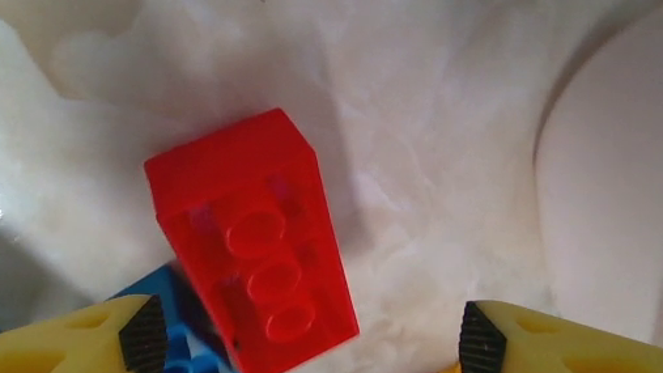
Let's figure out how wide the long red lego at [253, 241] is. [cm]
3.1 centimeters

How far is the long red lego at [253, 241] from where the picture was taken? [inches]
4.2 inches

